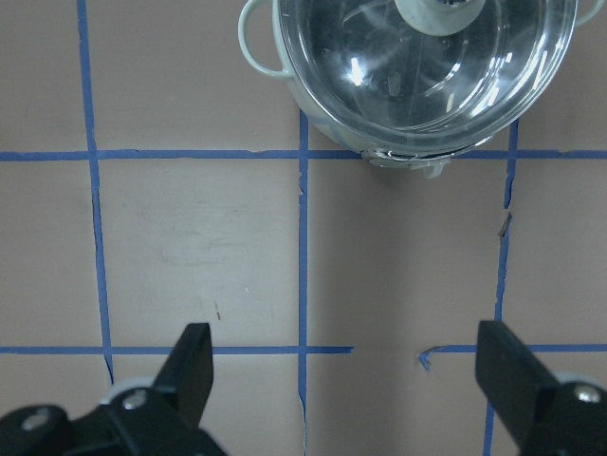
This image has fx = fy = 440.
<question>From this vantage point, how far off is the surface at column 185, row 402? Tell me briefly.</question>
<answer>Approximately 11.5 centimeters.</answer>
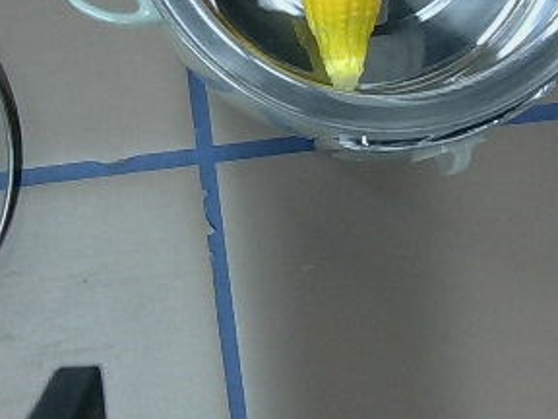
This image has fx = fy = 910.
<question>From this vantage point, how far off is the surface at column 200, row 163? Tell me briefly.</question>
<answer>Approximately 53.4 centimeters.</answer>
